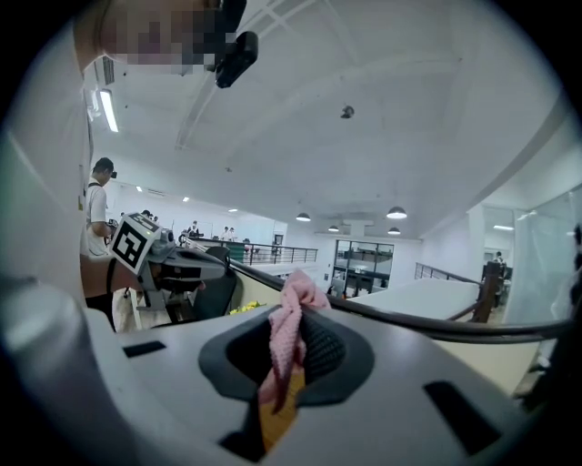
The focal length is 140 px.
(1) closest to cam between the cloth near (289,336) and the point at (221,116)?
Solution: cloth near (289,336)
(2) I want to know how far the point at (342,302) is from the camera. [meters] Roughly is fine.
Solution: 0.57
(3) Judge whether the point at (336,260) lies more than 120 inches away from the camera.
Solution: Yes.
